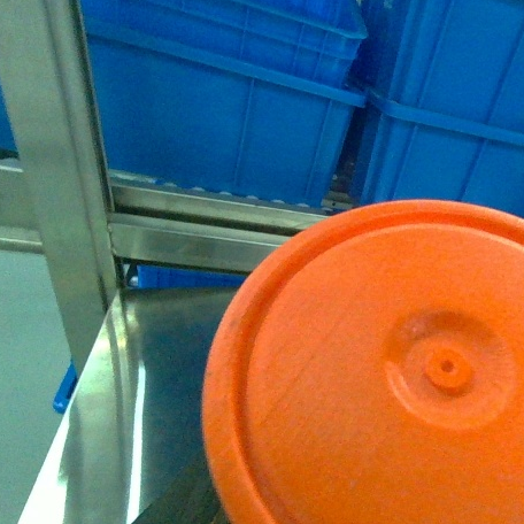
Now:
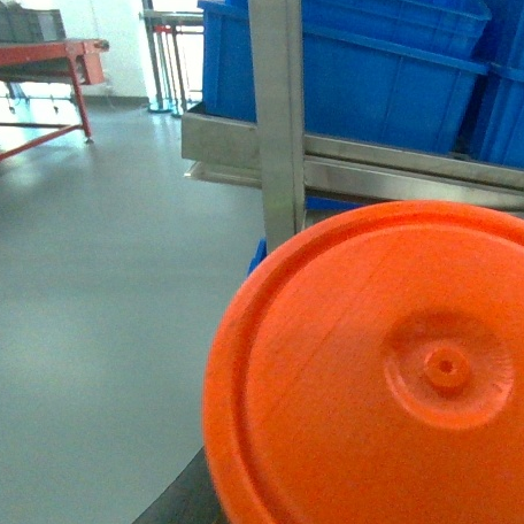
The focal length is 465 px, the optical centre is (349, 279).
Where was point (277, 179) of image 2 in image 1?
[65, 252]
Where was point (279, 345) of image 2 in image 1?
moved
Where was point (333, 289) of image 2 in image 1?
moved
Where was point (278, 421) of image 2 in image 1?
moved
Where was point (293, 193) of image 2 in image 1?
[98, 268]
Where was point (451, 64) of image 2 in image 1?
[317, 93]
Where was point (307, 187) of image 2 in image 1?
[119, 259]
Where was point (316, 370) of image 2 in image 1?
moved
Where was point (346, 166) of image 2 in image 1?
[173, 229]
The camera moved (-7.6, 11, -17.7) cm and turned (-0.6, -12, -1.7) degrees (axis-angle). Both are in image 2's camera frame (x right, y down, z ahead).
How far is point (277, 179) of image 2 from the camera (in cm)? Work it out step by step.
Match in image 1: (65, 252)
Lens distortion: small
With the camera's turn undone = (65, 252) rotated by (0.6, 12, 1.7) degrees = (186, 244)
Parallax in x = 186 − 277 = -91 px
Pixels from centre = 186 − 349 = -163 px
Depth = (focal length × move right − pixels from centre × move ahead) ÷ parallax = (465 × (-7.6) − (-163) × (-17.7)) ÷ (-91) = (-3534 − 2885.1) ÷ (-91) = -6419.1 ÷ (-91) = 70.5 cm
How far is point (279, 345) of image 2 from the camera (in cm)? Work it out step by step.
Match in image 1: it moved, so can't triangulate
Estimated depth ≈ 7.4 cm
